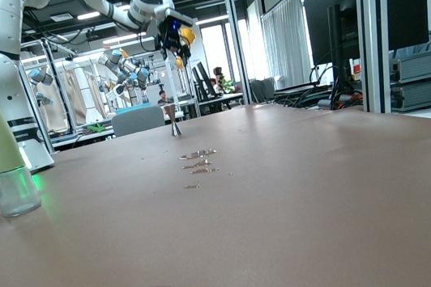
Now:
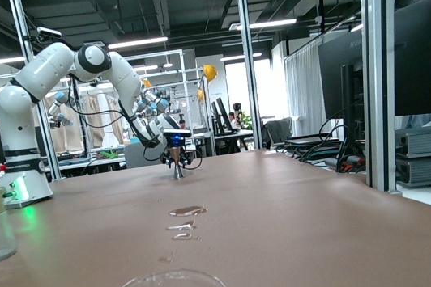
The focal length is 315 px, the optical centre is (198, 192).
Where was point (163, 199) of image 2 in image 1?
[168, 151]
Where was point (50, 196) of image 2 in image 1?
[52, 165]
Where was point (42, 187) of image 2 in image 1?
[43, 156]
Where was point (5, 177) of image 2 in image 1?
hidden
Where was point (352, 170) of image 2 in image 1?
[346, 106]
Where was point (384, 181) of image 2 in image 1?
[380, 106]
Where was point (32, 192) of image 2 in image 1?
[34, 161]
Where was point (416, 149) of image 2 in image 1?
[408, 74]
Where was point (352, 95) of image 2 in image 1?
[339, 36]
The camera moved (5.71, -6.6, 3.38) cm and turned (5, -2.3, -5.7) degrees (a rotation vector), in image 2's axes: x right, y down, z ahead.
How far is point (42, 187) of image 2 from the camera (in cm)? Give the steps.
Same point in image 1: (43, 156)
Lens distortion: small
Without the rotation = (43, 156) rotated by (-5, 2.3, 5.7) degrees = (62, 170)
Disparity in x = 62 - 42 = 20 px
Pixels from centre = 62 - 198 = -136 px
Depth = (focal length * move right - pixels from centre * move ahead) / disparity = (315 * 5.71 - (-136) * 3.38) / 20 = (1798.65 - (-459.68)) / 20 = 2258.33 / 20 = 112.9 cm
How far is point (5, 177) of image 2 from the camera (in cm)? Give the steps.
Same point in image 1: hidden, so can't triangulate
Estimated depth: about 106.4 cm
